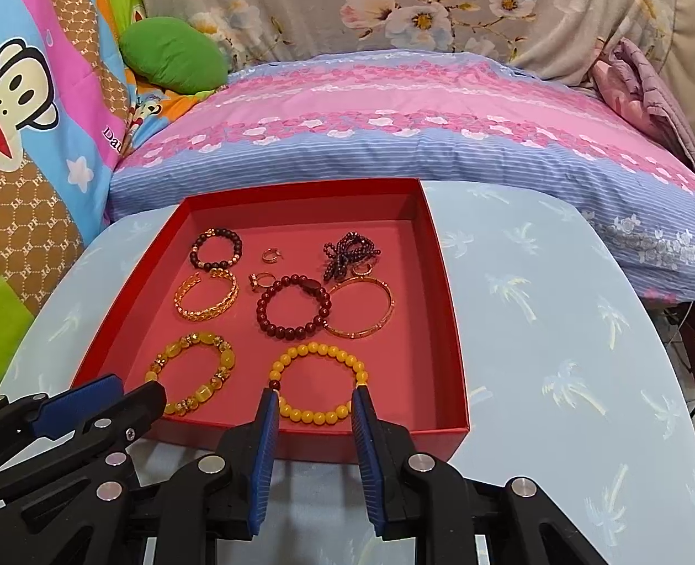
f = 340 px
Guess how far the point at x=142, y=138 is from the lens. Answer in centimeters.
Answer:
roughly 56.7 centimeters
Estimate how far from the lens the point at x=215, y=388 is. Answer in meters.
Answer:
roughly 0.213 meters
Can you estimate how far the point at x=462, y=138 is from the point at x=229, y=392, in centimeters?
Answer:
roughly 42.7 centimeters
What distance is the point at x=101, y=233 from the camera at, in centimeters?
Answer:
roughly 41.4 centimeters
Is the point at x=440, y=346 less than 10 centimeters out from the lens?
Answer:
no
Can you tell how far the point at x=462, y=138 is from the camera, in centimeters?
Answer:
roughly 43.1 centimeters
